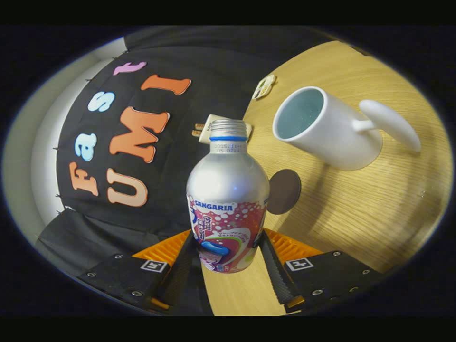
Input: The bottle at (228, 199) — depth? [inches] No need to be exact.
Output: It's about 4 inches away.
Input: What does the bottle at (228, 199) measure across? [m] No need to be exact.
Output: Around 0.06 meters, I'd say.
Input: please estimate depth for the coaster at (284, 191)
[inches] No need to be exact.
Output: I'd estimate 8 inches.
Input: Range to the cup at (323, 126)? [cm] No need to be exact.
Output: Depth: 8 centimeters.
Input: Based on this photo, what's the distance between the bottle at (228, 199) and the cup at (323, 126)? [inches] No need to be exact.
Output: My estimate is 3 inches.
